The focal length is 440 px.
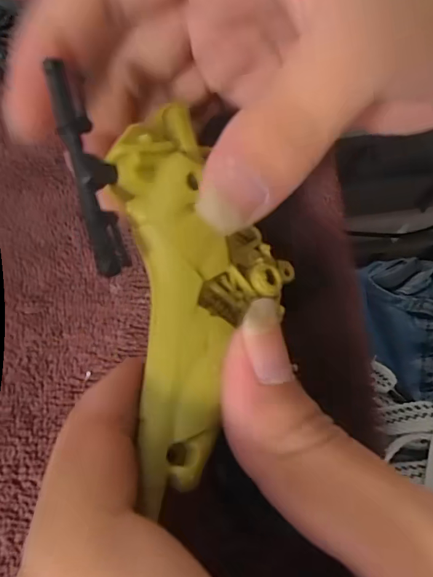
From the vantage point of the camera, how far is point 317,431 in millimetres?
79

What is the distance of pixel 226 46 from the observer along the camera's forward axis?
122 mm

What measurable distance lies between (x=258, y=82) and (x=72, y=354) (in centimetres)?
10.2

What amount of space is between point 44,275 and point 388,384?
203 millimetres

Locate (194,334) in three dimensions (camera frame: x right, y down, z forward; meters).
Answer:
(-0.005, 0.010, 0.092)

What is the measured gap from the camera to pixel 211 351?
0.297 ft

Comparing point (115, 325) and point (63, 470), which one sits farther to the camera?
point (115, 325)

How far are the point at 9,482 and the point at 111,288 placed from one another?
6.3cm

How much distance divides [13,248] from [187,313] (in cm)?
8.5

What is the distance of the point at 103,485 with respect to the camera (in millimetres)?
67

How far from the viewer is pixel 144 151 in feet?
0.328

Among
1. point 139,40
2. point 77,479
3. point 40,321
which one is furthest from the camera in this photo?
point 40,321

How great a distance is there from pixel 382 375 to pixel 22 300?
0.208m

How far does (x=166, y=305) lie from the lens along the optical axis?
9.5cm

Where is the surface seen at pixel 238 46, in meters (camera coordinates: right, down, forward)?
(0.006, -0.068, 0.123)

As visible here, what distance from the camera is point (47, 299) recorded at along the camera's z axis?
14.2 cm

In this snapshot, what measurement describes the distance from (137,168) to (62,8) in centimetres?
4.3

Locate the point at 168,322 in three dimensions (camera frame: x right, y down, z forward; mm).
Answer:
(-10, 7, 93)

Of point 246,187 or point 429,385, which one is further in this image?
point 429,385

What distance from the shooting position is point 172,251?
9.9 cm

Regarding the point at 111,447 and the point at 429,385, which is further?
the point at 429,385

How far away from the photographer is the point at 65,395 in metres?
0.131

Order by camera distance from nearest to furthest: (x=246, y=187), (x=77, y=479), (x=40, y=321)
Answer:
(x=77, y=479) → (x=246, y=187) → (x=40, y=321)
